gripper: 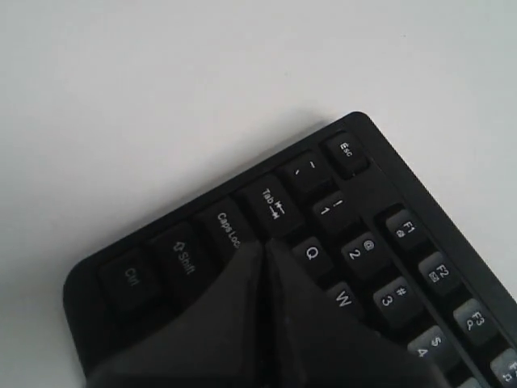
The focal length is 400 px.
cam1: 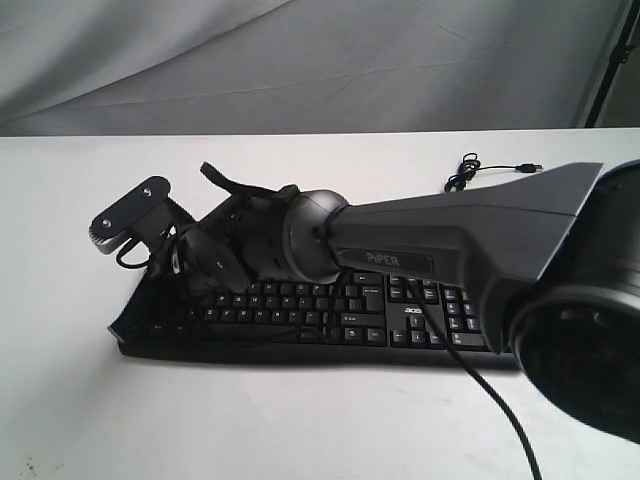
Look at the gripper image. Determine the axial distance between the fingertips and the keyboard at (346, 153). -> Approx. 5.4 centimetres.
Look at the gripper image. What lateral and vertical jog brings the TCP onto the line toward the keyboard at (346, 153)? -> Shift it 3.5 centimetres to the right and 2.7 centimetres up.
